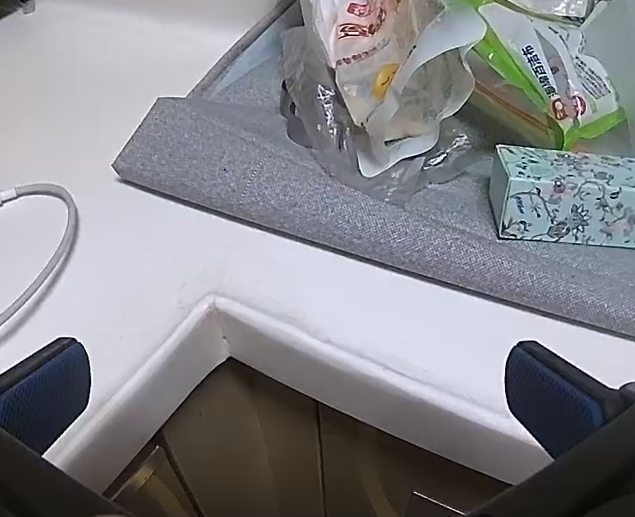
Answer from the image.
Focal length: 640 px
Prompt: What's the spatial distance between the spot at pixel (x=391, y=251) and the spot at pixel (x=200, y=336)?
Options: 4.6 cm | 9.3 cm | 19.0 cm
Response: 9.3 cm

Prompt: Which one is more distant from the lens: the spot at pixel (x=234, y=389) or the spot at pixel (x=470, y=30)?
Options: the spot at pixel (x=470, y=30) | the spot at pixel (x=234, y=389)
Response: the spot at pixel (x=234, y=389)

Prompt: Looking at this photo, what's the depth of the spot at pixel (x=419, y=102)?
Options: 27.4 cm | 14.1 cm
Response: 27.4 cm

Prompt: Tell me the distance from the viewpoint to the spot at pixel (x=243, y=250).
Options: 45.3 cm | 30.9 cm
Response: 30.9 cm

Prompt: the depth at the spot at pixel (x=455, y=39)?
Options: 6.9 cm | 3.6 cm | 13.2 cm | 25.2 cm
Response: 25.2 cm

Prompt: So how far away from us is the spot at pixel (x=391, y=251) in this picture?
Options: 8.4 cm | 28.5 cm | 52.3 cm | 15.5 cm
Response: 28.5 cm

